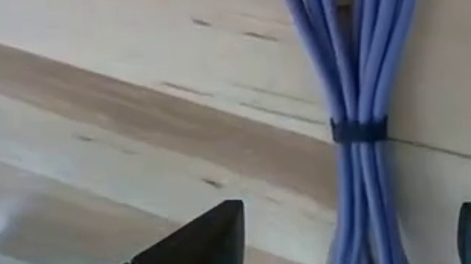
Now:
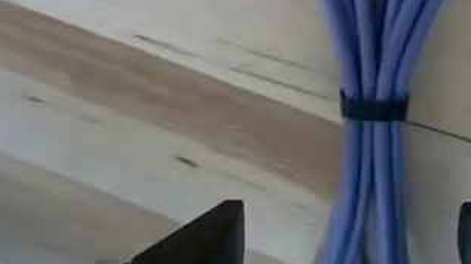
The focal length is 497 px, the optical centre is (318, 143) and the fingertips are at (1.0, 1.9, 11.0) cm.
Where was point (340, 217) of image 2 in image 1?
[341, 223]
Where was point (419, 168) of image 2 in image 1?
[405, 177]
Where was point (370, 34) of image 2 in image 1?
[349, 68]
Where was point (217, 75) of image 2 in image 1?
[232, 111]
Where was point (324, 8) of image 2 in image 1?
[308, 49]
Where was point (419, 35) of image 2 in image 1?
[389, 66]
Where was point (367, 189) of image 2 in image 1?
[361, 198]
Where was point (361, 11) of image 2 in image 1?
[339, 50]
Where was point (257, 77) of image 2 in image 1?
[264, 110]
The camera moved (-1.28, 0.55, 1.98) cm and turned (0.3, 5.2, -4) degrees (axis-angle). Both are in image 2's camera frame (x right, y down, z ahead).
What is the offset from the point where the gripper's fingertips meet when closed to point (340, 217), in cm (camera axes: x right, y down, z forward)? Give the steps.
In image 1: (341, 223)
Lens distortion: small
With the camera's turn undone = (341, 223) rotated by (-0.3, -5.2, 4) degrees = (290, 226)
Disparity in x = 290 - 340 = -50 px
Pixels from centre = 290 - 318 = -28 px
Depth = (focal length · move right - pixels from centre · move ahead) / disparity = (497 · (-1.28) - (-28) · 1.98) / (-50) = (-636.16 - (-55.44)) / (-50) = -580.72 / (-50) = 11.6 cm
Right of the camera = (x - centre x) · depth / focal length = (340 - 318) · 11.6 / 497 = 0.5 cm
Down from the camera = (y - centre y) · depth / focal length = (217 - 143) · 11.6 / 497 = 1.7 cm
Offset = (right, down, depth) - fingertips = (0.5, 1.7, 11.6) - (1.0, 1.9, 11.0) = (-0.5, -0.2, 0.6) cm
Is that point where the fingertips would close? maybe
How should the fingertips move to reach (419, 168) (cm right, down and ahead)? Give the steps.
In image 1: (405, 177)
Lens distortion: small
With the camera's turn undone = (405, 177) rotated by (-0.3, -5.2, 4) degrees = (357, 184)
Disparity in x = 357 - 419 = -62 px
Pixels from centre = 357 - 318 = 39 px
Depth = (focal length · move right - pixels from centre · move ahead) / disparity = (497 · (-1.28) - 39 · 1.98) / (-62) = (-636.16 - 77.22) / (-62) = -713.38 / (-62) = 11.5 cm
Right of the camera = (x - centre x) · depth / focal length = (419 - 318) · 11.5 / 497 = 2.3 cm
Down from the camera = (y - centre y) · depth / focal length = (168 - 143) · 11.5 / 497 = 0.6 cm
Offset = (right, down, depth) - fingertips = (2.3, 0.6, 11.5) - (1.0, 1.9, 11.0) = (1.3, -1.3, 0.5) cm
Is that point where the fingertips would close? maybe
